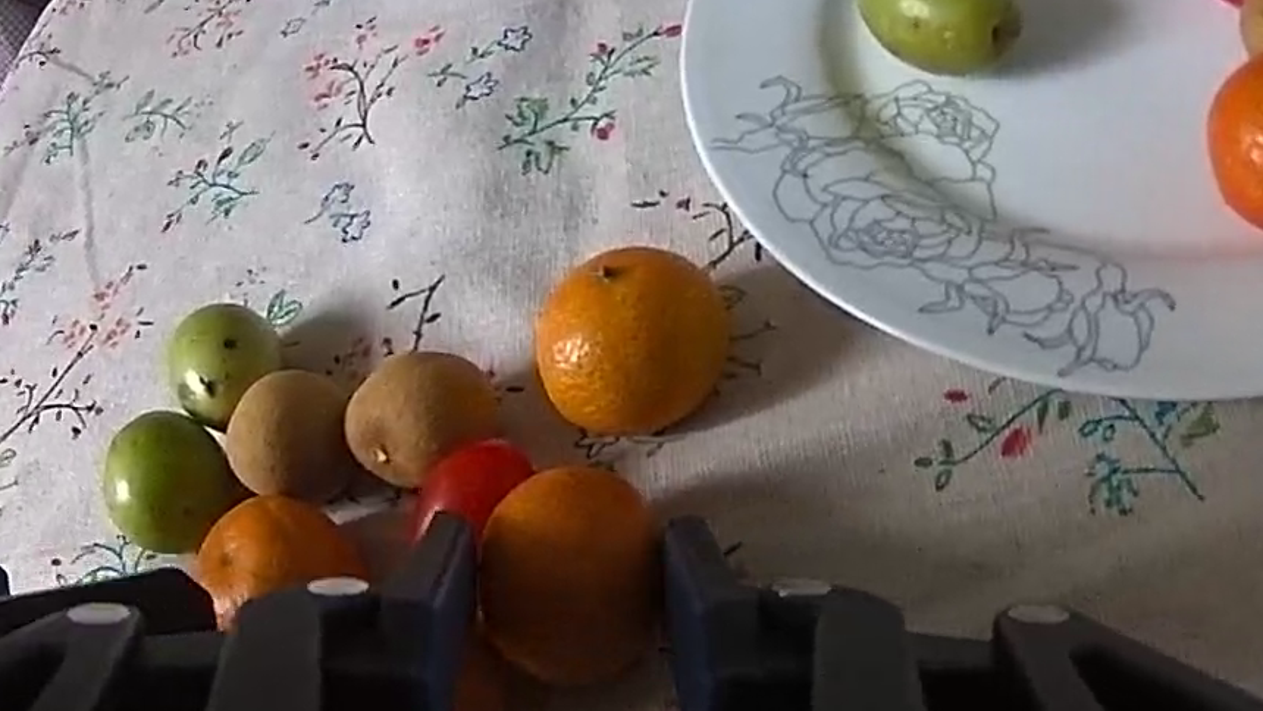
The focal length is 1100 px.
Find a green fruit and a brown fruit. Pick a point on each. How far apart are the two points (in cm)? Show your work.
Green fruit: pixel (930, 0), depth ≈ 19.8 cm
Brown fruit: pixel (416, 406), depth ≈ 19.6 cm
Difference in the image plane ≈ 12.4 cm
Depth difference = 19.8 - 19.6 = 0.2 cm
Distance = sqrt(difference in the image plane^2 + depth difference^2) = sqrt(12.4^2 + 0.2^2) = 12.4 cm
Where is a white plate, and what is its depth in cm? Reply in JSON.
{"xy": [1028, 219], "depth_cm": 18.5}
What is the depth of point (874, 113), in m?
0.215
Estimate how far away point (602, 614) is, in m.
0.135
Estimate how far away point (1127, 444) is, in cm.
15.7
